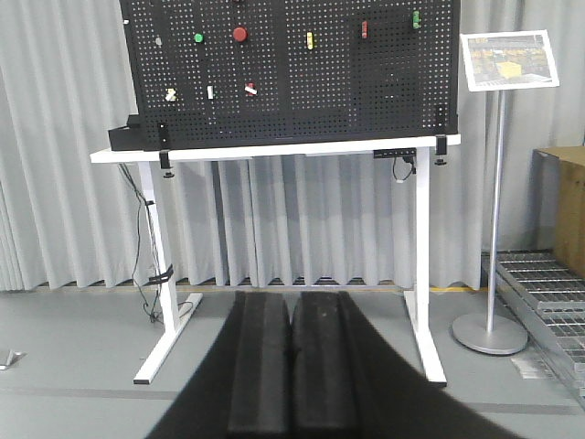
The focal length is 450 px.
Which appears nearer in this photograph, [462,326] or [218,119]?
[218,119]

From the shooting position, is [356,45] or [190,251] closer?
[356,45]

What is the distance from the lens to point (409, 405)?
72mm

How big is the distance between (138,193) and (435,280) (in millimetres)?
1436

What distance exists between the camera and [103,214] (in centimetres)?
234.3

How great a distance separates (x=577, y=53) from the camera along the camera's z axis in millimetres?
1990

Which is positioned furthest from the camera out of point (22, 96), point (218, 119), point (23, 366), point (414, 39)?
point (22, 96)

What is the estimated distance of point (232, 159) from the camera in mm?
2133

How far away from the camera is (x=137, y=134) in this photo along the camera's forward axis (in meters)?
1.501

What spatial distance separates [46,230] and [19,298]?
40.1 centimetres

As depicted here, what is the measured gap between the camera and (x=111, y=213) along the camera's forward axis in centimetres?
234.1

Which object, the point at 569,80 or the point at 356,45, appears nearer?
the point at 356,45

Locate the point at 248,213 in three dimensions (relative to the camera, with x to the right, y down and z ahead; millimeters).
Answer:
(-211, 42, 2202)

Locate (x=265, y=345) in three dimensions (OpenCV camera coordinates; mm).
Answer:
(-5, 28, 90)

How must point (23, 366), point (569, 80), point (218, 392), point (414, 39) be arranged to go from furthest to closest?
point (569, 80), point (23, 366), point (414, 39), point (218, 392)

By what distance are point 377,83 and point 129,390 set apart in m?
1.342

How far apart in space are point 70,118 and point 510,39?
1.954 m

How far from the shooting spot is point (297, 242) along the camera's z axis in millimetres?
2252

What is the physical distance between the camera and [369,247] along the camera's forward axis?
7.158 ft

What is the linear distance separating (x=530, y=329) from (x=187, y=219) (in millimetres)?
1575

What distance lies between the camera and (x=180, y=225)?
2282 mm

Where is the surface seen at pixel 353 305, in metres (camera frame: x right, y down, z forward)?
(0.015, 0.024, 0.107)

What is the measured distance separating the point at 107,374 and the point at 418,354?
1.178 metres
